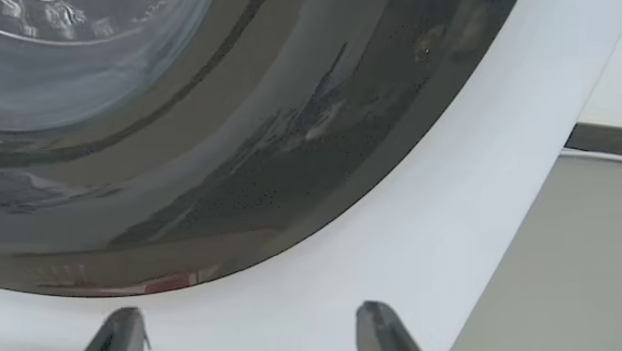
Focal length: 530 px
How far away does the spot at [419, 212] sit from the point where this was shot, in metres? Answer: Close to 0.287 m.
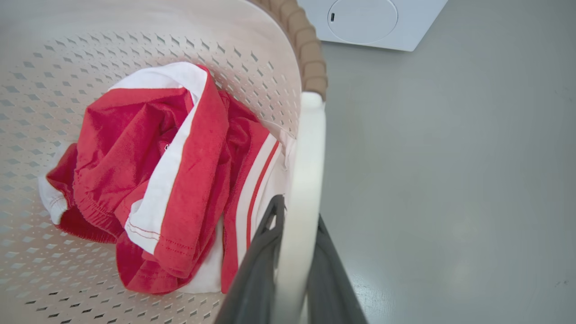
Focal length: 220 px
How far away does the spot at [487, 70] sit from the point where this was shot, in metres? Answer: Close to 0.217 m.
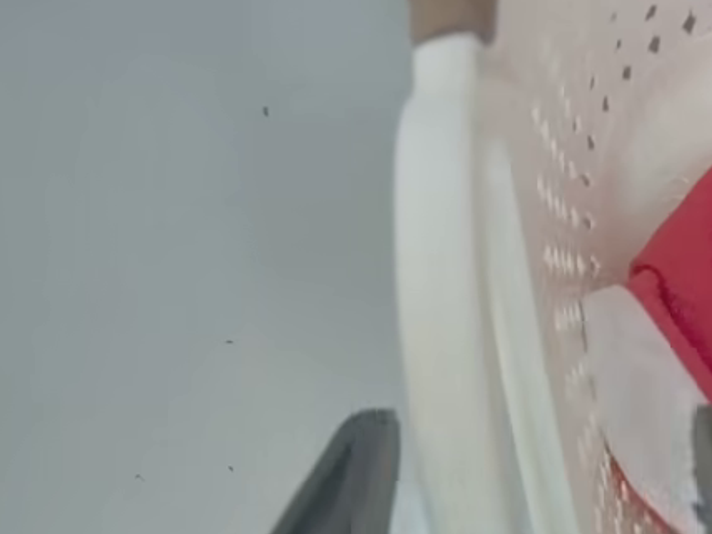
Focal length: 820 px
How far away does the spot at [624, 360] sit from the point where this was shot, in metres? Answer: Close to 0.172 m.
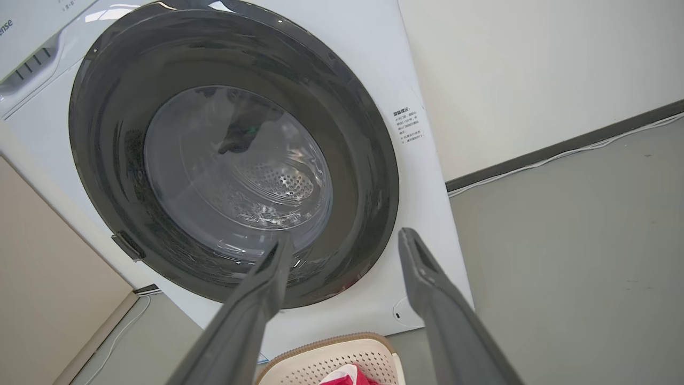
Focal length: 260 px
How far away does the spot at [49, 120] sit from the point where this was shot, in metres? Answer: Close to 0.365 m.
